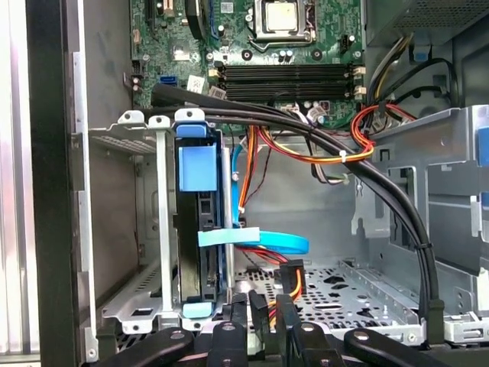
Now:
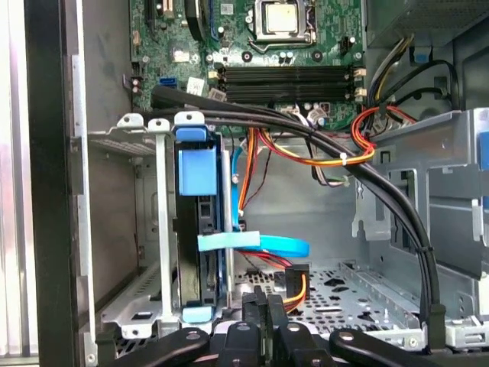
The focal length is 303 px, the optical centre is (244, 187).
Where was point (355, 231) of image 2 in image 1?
[355, 228]
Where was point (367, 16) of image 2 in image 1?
[366, 15]
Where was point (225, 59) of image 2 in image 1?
[225, 57]
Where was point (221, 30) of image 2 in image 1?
[221, 28]
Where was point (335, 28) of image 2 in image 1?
[335, 27]
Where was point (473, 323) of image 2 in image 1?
[471, 318]
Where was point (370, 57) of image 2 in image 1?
[370, 56]
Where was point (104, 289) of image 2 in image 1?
[104, 285]
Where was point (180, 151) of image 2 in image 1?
[181, 147]
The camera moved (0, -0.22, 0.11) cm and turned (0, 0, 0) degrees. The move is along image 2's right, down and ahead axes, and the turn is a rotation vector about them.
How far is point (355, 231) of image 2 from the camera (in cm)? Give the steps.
Match in image 1: (355, 228)
Lens distortion: small
Without the rotation = (355, 228) rotated by (0, 0, 0) degrees = (355, 228)
Shift in y = 228 - 231 = -3 px, too small to triangulate
Depth by eye ≈ 28.2 cm
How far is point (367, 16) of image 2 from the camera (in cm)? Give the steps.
Match in image 1: (366, 15)
Lens distortion: small
Without the rotation = (366, 15) rotated by (0, 0, 0) degrees = (366, 15)
Shift in x = 366 - 367 = -1 px, too small to triangulate
Depth by eye ≈ 32.8 cm
